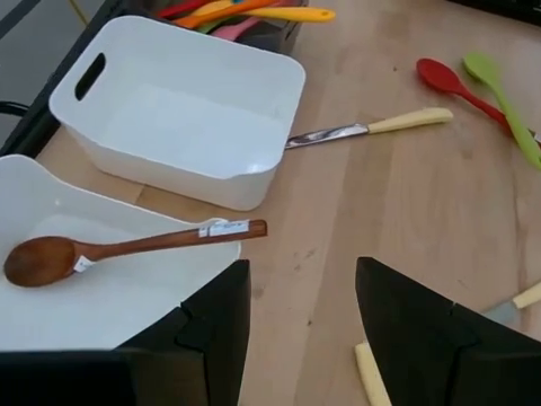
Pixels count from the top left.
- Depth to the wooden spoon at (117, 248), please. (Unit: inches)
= 10.8
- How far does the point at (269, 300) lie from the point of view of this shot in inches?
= 12.2
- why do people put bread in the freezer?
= freezing it keeps it from going stale or moldy for much longer.
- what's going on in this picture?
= a black gripper is over a wooden table with white plastic bins, a wooden spoon, some colorful spoons and a few pale-handled utensils.
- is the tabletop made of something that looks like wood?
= yes, it looks like wood
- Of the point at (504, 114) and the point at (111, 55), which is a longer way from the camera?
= point at (504, 114)
